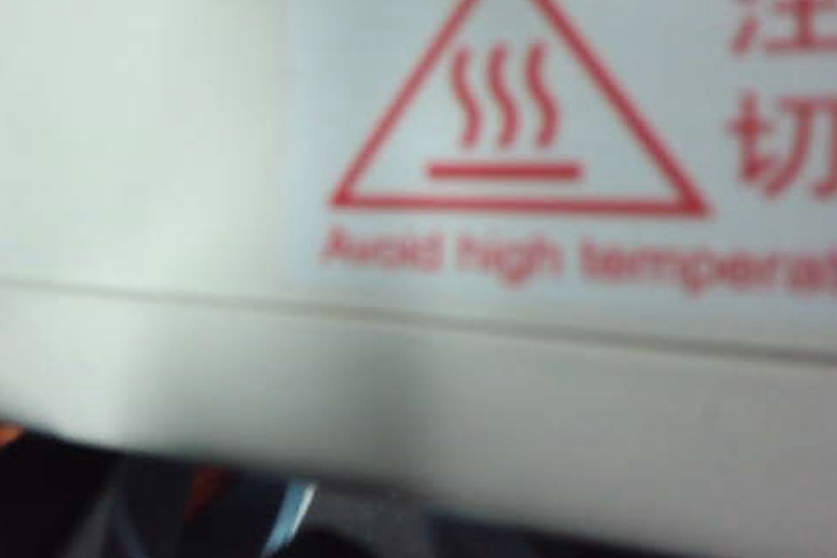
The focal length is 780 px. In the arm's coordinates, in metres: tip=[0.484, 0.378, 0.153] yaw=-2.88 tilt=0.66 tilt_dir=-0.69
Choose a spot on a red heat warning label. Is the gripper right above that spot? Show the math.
Red heat warning label: at (557, 97)
Spot straight below the gripper: (307, 330)
Error right in the picture ≈ 0.048 m
Error up in the picture ≈ 0.020 m
Picture right, in the arm's axes = (cos(yaw), sin(yaw)) = (cos(-2.88), sin(-2.88)) = (-0.966, -0.259)
Picture up, in the arm's axes = (-sin(yaw), cos(yaw)) = (0.259, -0.966)
Move = error right * picture right + error up * picture up = 0.048 * (-0.966, -0.259) + 0.020 * (0.259, -0.966) = (-0.041, -0.032) m
Goal = tip + move = (0.484, 0.378) + (-0.041, -0.032) = (0.443, 0.346) m
Length of the move = sqrt((-0.041)^2 + (-0.032)^2) = 0.052 m
Lined up (within 0.02 m)? 0.052 >= 0.02, so no
